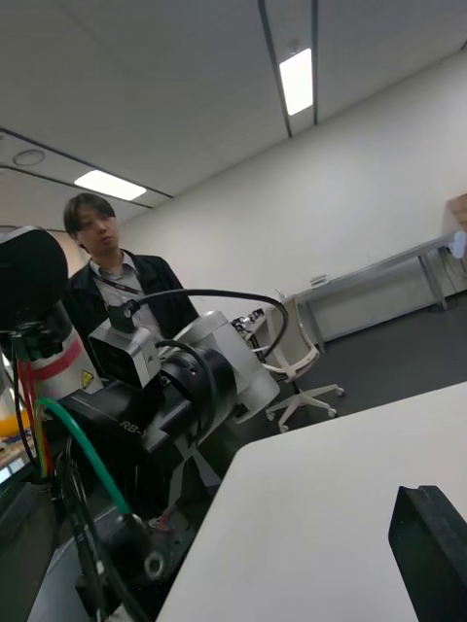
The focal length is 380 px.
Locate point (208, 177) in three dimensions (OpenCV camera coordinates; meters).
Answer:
(-0.272, -1.884, 5.330)

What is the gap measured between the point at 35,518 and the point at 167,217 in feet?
18.758

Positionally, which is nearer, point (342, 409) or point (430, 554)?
point (430, 554)

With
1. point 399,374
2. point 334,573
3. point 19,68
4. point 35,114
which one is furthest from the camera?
point 399,374

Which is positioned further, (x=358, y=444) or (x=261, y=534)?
(x=358, y=444)

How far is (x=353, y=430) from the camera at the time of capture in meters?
0.981

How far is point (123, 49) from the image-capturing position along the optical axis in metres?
2.407

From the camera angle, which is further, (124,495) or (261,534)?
(261,534)

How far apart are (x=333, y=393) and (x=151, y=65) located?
2.958 meters

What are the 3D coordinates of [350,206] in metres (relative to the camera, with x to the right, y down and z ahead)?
(1.551, -1.339, 4.826)

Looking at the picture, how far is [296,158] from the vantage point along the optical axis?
4.988 m

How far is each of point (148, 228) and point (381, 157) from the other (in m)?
3.295

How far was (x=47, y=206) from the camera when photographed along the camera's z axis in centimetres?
437.4

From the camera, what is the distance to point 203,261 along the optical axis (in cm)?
542.3

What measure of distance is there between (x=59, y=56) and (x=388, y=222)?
12.753ft

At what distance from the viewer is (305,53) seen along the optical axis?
3292 millimetres

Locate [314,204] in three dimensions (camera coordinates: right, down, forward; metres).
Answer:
(1.121, -1.396, 4.949)

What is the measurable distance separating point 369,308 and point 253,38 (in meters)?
3.361

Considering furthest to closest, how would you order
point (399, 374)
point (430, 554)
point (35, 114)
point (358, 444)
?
1. point (399, 374)
2. point (35, 114)
3. point (358, 444)
4. point (430, 554)

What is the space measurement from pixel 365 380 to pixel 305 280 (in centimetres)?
191.1

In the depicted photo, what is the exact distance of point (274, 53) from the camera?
3116mm

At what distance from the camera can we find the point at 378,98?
15.341 feet

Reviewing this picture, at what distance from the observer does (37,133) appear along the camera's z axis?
9.692ft
